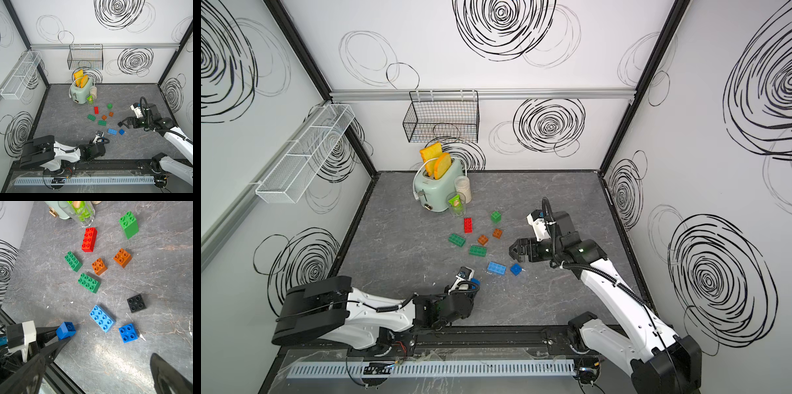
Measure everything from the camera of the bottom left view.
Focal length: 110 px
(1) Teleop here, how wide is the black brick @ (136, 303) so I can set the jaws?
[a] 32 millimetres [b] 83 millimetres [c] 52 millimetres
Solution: a
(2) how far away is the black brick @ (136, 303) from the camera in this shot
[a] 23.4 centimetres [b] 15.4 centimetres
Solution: a
